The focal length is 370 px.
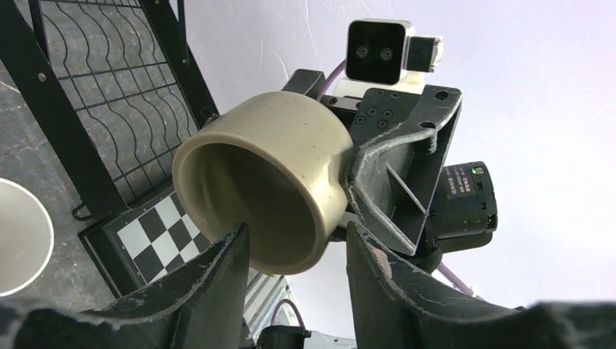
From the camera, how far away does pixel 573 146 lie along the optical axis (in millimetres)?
641

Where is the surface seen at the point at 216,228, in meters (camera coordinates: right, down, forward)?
(-0.041, 0.024, 0.164)

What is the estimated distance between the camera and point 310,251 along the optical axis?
14.5 centimetres

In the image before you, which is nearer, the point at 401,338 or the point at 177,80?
the point at 401,338

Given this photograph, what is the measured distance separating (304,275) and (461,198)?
23.92 inches

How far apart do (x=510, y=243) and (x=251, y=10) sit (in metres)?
0.662

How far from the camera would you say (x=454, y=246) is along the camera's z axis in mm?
306

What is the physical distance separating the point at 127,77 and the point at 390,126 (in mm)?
427

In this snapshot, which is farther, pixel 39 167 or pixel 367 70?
pixel 39 167

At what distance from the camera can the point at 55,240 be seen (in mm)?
377

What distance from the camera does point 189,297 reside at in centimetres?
7.7

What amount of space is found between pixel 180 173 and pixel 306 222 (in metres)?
0.054

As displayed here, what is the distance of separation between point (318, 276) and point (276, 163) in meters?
0.735

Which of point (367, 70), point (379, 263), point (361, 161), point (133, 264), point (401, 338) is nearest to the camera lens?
point (401, 338)

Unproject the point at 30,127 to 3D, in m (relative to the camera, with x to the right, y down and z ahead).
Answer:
(-0.294, -0.049, 0.387)

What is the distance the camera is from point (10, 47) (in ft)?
1.145

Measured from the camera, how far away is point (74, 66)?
43.6cm

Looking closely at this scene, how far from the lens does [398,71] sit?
262 mm

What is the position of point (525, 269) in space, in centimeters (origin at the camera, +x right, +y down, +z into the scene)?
(41.5, 18.2, 71.0)

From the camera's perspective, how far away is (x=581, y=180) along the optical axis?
2.135 ft

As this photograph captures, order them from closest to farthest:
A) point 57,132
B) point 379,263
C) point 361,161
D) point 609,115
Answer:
point 379,263 < point 361,161 < point 57,132 < point 609,115

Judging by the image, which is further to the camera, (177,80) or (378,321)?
(177,80)

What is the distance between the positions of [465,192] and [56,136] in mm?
387
